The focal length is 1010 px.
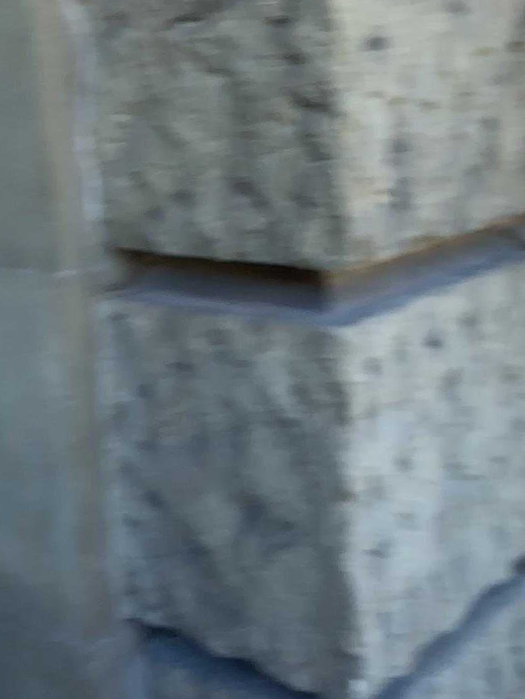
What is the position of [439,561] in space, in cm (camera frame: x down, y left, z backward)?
(27, -22, -129)

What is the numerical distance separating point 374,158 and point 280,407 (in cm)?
30

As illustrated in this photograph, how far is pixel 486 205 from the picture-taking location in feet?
4.18

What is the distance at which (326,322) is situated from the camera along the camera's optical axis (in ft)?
3.62

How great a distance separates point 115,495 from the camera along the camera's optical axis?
1.36 meters

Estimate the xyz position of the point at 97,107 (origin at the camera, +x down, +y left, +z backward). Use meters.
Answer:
(-0.29, 0.20, -1.22)

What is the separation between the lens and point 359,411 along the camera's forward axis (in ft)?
3.67

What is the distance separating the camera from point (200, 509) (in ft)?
4.23

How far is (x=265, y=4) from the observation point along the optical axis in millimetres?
1027

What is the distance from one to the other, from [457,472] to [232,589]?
32 centimetres

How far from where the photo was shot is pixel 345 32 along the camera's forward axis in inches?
39.2

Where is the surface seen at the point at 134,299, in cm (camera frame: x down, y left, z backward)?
(-6, 16, -129)

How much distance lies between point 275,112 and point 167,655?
783 millimetres

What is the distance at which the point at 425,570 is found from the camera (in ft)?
4.14

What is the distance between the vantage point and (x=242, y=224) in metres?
1.12
